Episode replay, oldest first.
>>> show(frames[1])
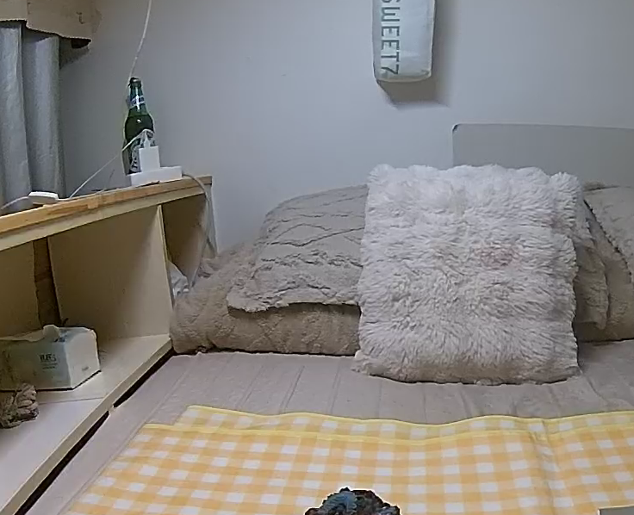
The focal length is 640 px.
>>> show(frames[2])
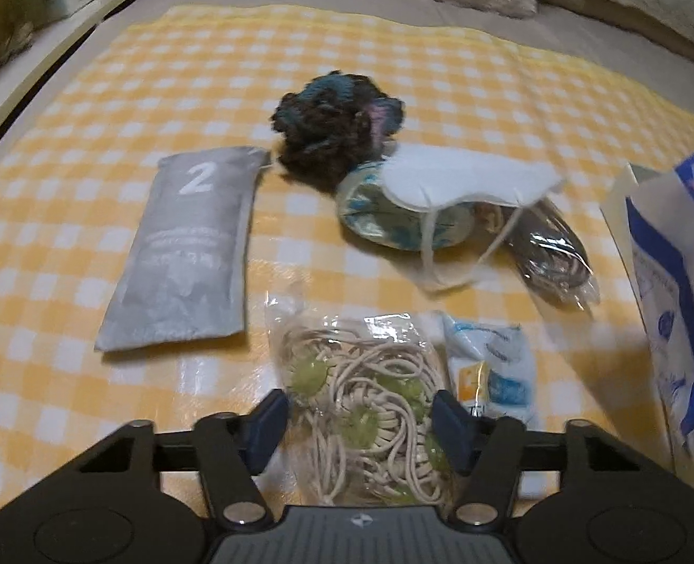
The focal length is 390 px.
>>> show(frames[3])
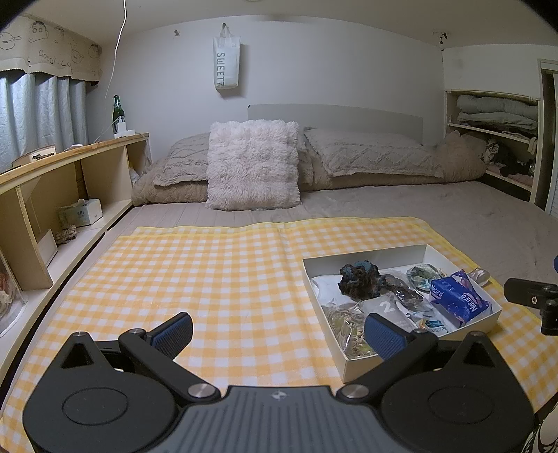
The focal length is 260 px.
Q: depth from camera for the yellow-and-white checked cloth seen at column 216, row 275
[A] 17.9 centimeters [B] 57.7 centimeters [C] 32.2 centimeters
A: [B]
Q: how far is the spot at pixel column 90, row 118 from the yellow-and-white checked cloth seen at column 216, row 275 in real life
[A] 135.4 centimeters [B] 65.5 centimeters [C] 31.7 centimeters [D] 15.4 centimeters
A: [A]
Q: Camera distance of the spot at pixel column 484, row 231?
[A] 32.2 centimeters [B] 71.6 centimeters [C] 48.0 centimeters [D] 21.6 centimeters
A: [B]
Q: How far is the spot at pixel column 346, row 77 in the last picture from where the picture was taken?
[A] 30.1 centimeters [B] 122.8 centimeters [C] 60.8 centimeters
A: [B]
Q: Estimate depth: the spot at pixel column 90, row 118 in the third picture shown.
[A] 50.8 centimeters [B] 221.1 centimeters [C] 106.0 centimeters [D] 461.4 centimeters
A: [C]
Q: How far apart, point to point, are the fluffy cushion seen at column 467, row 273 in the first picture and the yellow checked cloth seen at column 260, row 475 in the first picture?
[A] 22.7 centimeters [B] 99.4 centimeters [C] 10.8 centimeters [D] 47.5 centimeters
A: [D]
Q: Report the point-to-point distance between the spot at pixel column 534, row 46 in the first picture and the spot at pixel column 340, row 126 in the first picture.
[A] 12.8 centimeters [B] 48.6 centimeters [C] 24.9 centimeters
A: [B]
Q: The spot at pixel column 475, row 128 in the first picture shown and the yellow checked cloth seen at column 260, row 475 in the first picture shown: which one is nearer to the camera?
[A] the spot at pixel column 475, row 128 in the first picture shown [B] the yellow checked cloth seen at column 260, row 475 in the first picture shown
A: [B]
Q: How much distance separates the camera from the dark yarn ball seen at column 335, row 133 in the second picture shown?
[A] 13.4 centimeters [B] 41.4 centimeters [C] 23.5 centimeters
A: [C]
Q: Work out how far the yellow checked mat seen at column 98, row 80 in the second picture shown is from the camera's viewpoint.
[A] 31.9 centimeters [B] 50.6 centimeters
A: [A]
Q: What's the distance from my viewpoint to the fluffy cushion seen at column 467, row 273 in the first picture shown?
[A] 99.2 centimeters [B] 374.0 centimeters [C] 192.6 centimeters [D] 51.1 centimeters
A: [A]
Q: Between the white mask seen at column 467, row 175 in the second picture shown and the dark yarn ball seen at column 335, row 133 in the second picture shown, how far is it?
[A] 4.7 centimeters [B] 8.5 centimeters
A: [B]
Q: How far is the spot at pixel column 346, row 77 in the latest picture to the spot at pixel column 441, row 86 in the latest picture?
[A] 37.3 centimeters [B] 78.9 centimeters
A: [B]
